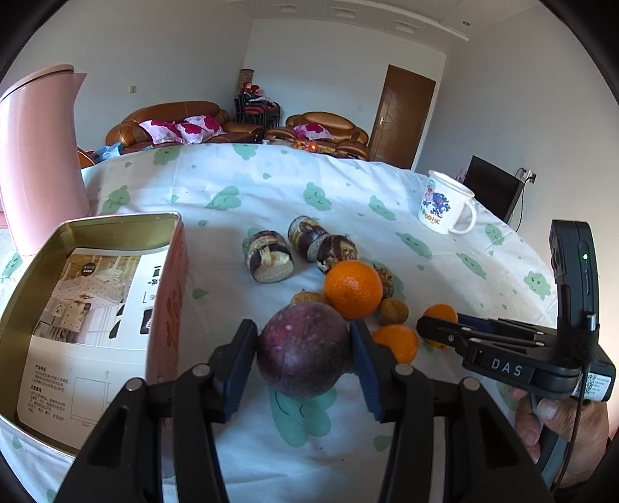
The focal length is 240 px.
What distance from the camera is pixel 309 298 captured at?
170 mm

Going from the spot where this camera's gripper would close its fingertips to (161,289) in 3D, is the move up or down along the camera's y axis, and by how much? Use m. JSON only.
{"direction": "up", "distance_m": 0.020}

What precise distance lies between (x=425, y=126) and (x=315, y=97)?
2039mm

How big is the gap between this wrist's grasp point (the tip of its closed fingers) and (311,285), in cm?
8.7

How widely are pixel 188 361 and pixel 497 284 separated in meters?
0.423

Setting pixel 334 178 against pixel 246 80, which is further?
pixel 246 80

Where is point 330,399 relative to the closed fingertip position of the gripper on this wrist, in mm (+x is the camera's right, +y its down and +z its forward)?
(18, 52, 4)

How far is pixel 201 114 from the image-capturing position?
2495mm

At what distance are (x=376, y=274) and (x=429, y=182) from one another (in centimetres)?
29.6

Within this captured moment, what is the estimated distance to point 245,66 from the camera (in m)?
3.203

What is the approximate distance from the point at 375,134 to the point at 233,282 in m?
4.367

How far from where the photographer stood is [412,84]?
2.905 metres

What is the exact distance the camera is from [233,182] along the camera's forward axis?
13.25 inches

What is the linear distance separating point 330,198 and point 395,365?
0.342 m

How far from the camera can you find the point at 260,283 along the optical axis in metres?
0.206

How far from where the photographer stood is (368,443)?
4.38 inches

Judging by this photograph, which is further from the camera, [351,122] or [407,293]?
[351,122]

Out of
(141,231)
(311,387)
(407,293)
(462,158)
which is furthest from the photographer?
(462,158)

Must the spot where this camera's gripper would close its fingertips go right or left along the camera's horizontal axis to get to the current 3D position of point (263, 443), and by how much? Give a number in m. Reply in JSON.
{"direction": "left", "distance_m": 0.022}

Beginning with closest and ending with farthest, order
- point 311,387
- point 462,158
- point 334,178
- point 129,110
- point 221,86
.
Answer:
point 311,387 → point 334,178 → point 129,110 → point 462,158 → point 221,86

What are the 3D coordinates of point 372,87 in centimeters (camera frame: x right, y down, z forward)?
(120.0, -306.7, 311.0)

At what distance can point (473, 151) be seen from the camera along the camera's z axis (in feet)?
6.636

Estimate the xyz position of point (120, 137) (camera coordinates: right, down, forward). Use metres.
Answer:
(-1.756, -1.226, 1.516)

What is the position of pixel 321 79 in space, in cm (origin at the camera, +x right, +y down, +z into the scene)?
(32.7, -322.2, 319.0)

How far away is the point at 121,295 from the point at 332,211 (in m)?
0.297

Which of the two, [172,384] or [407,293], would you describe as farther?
[407,293]

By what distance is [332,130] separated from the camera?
326.0 cm
